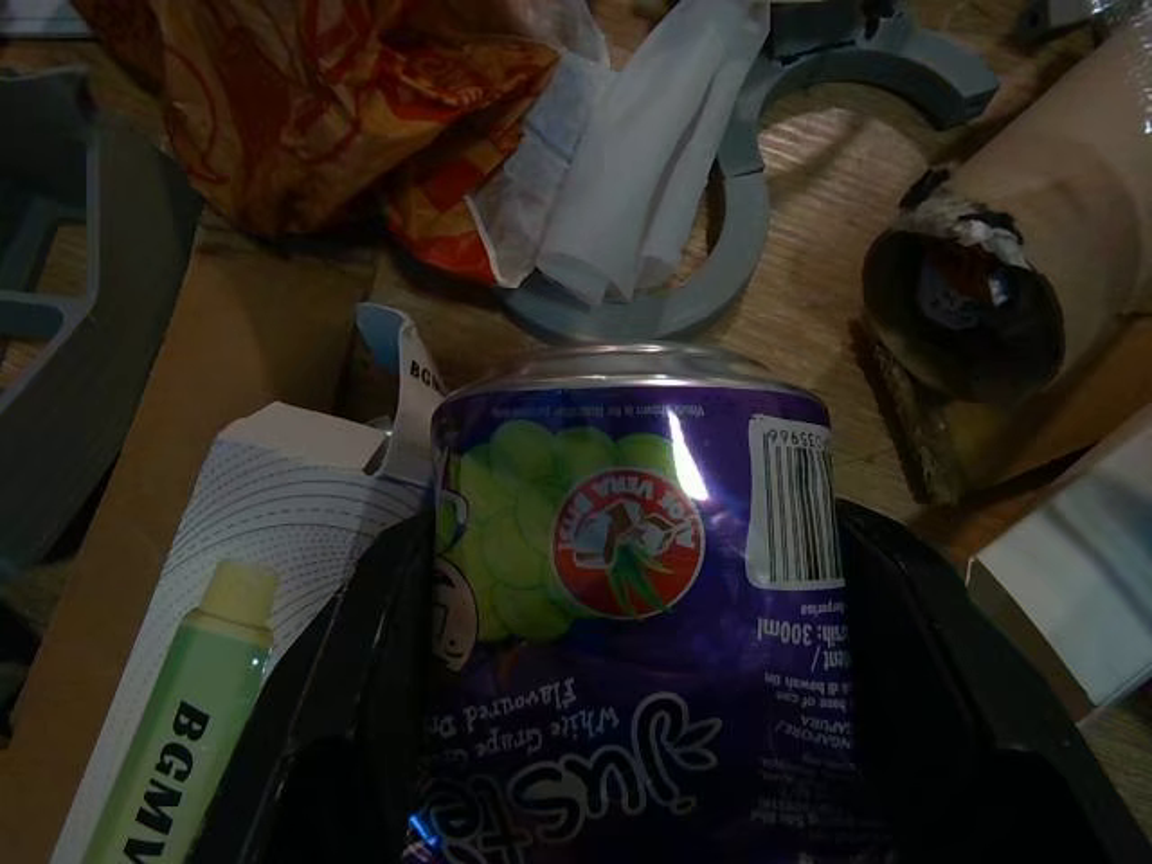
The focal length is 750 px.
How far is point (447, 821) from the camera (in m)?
0.082
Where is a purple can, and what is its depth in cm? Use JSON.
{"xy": [641, 697], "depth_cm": 7.7}
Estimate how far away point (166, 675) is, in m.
0.104
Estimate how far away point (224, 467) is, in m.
0.114
